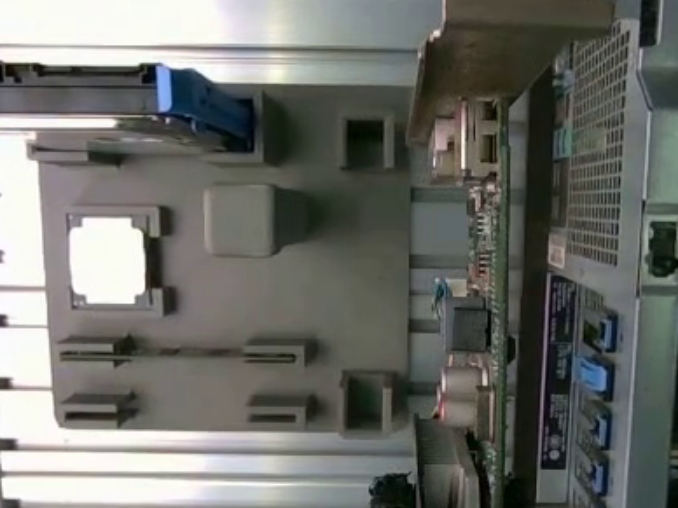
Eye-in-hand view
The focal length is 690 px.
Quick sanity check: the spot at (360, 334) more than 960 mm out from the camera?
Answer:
no
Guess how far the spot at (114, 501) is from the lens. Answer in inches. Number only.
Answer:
17.6
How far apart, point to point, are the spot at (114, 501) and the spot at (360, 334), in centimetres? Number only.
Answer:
19.5
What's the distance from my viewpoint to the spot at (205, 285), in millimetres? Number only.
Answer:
423
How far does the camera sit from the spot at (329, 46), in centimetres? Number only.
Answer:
41.1
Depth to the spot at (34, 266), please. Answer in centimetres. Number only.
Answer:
44.0
